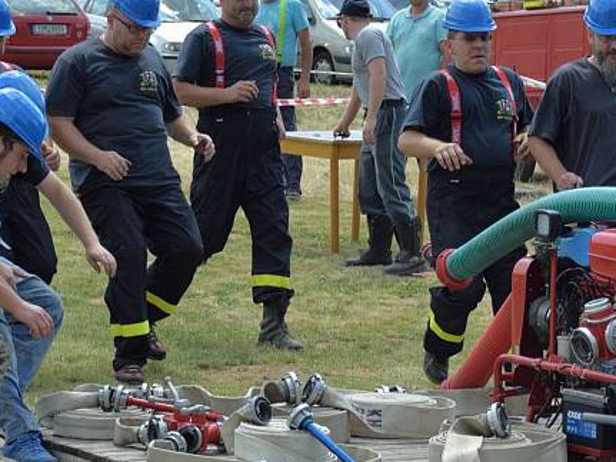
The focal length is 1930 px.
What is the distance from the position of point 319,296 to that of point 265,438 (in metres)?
5.85

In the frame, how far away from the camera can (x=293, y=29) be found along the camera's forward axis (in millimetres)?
16841

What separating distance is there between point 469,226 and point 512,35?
1175 cm

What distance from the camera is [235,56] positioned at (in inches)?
421

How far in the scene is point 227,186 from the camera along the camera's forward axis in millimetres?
10710

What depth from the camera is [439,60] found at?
46.6 ft

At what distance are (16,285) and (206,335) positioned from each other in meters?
3.65

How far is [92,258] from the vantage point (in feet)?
25.7

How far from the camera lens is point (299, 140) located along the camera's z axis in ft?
48.2

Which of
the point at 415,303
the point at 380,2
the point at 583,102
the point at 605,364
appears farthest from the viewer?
the point at 380,2

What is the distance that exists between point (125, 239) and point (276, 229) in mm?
1439

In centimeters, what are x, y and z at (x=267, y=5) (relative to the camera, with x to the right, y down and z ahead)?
(-35, -197, 1685)

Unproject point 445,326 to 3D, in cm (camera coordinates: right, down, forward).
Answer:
(67, 47, 945)

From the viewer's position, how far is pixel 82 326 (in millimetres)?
11454

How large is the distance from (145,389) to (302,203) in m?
9.15

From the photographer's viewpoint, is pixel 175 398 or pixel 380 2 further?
pixel 380 2

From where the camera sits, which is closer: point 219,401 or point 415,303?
point 219,401

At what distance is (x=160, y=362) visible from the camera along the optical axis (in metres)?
10.5

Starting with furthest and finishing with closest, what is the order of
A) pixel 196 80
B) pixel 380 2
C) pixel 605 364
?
pixel 380 2 → pixel 196 80 → pixel 605 364

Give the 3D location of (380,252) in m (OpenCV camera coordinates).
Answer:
(0.54, 0.16, 14.22)

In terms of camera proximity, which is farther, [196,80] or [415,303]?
[415,303]

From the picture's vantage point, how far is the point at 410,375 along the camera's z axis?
1037 centimetres

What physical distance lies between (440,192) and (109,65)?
1.78 meters
